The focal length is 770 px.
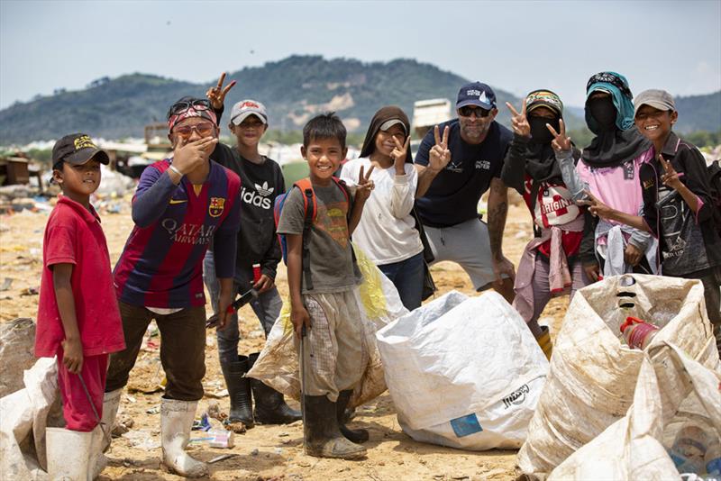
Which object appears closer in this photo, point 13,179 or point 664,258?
point 664,258

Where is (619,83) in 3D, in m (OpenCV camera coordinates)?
(1.39, -0.85, 4.15)

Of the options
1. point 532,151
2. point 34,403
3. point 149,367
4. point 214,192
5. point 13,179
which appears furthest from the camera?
point 13,179

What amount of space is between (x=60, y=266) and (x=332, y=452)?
165 centimetres

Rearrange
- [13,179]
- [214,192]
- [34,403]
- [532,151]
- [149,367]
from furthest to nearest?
[13,179], [149,367], [532,151], [214,192], [34,403]

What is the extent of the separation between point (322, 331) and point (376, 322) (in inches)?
19.1

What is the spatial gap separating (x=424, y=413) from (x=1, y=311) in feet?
17.8

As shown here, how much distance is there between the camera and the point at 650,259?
390 cm

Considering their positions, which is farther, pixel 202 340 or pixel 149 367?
pixel 149 367

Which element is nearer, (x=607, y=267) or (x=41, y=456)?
(x=41, y=456)

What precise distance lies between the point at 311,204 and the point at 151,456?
1544 millimetres

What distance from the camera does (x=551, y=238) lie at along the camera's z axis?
172 inches

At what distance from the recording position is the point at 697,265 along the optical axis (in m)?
3.78

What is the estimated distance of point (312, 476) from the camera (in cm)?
366

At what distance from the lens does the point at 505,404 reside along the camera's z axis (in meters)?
3.77

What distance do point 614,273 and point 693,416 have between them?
1256 millimetres

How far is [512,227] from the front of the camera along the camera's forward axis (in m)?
13.7

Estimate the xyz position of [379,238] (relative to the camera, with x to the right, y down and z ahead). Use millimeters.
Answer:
(116, -13, 4613)

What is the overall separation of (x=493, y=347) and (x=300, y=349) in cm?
97

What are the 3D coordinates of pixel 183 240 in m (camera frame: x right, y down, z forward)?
(-0.82, 0.00, 3.55)

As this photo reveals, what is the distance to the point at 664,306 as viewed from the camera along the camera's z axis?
3316 millimetres

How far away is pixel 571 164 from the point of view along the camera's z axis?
4.12 meters

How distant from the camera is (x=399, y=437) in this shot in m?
4.25
